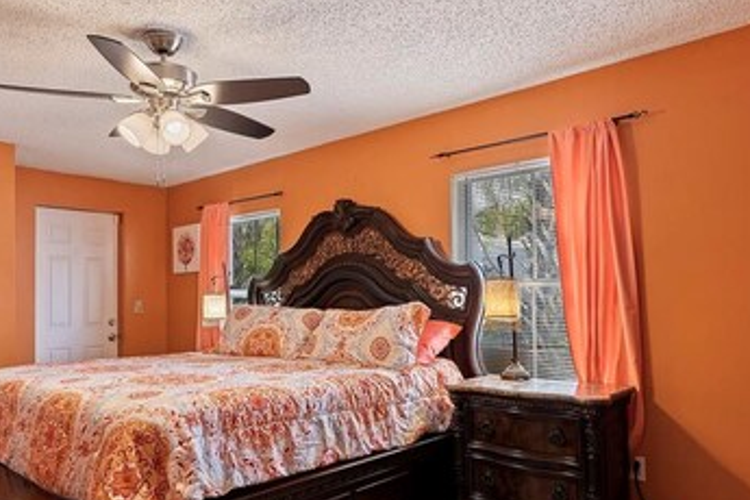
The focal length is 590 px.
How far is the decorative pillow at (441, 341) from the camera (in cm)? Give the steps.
Edge pixels: (453, 322), (418, 362)
Physical size ≈ 31.9 cm
Size in the image = √((453 - 418)² + (362 - 322)²) = 53 px
Depth = focal length · physical size / size in the image = 590 · 31.9 / 53 = 355.1 cm
